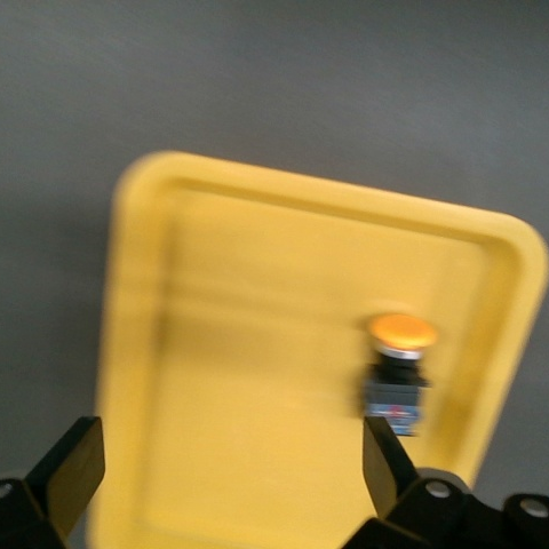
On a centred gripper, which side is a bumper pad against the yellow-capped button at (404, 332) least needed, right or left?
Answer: Left.
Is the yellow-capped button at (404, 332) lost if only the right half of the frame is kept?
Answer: No.
